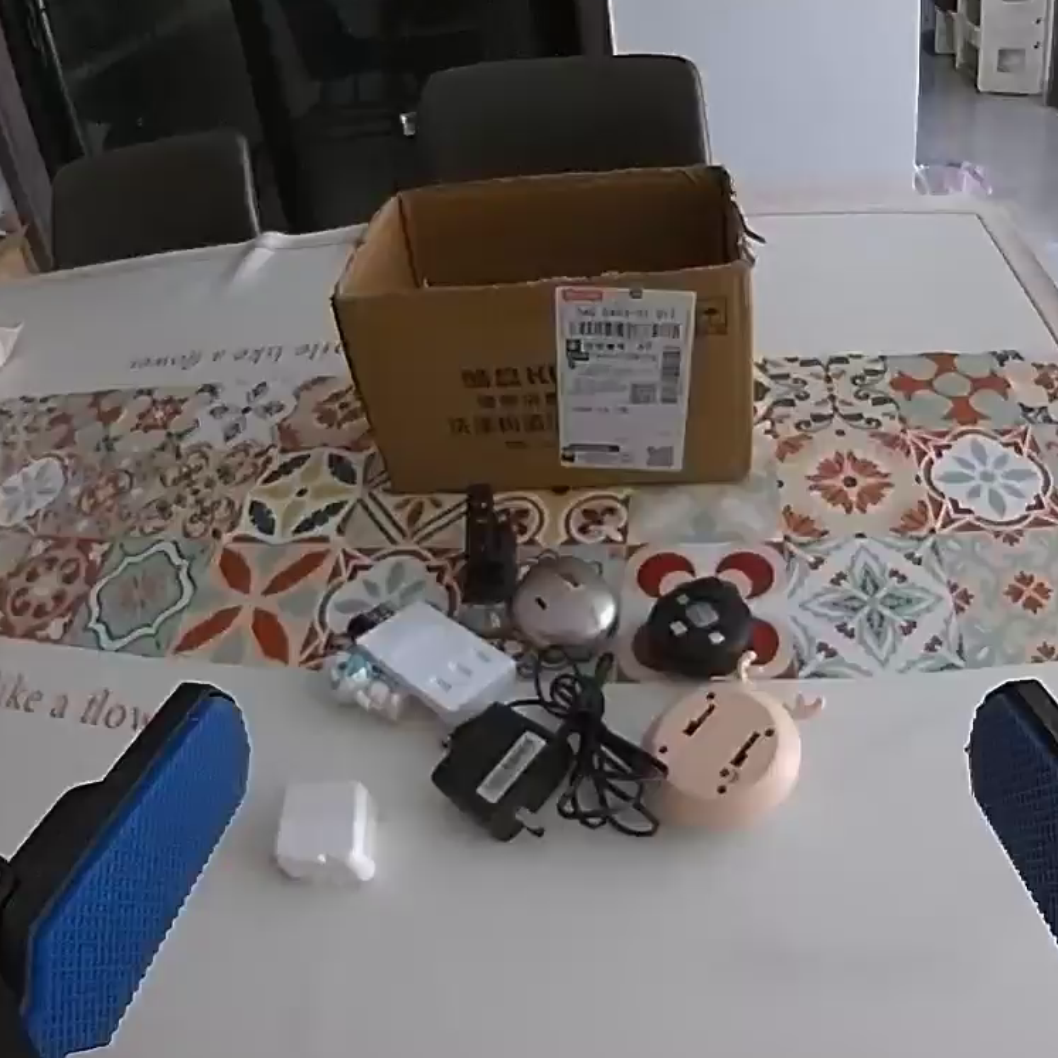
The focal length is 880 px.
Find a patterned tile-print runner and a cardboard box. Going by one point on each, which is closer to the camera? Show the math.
Patterned tile-print runner: at (929, 512), depth ≈ 50.1 cm
Cardboard box: at (456, 293), depth ≈ 45.3 cm
Depths: 45.3 < 50.1
Closer: cardboard box
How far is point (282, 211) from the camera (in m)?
1.925
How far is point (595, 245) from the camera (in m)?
0.582
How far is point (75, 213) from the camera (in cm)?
101.2
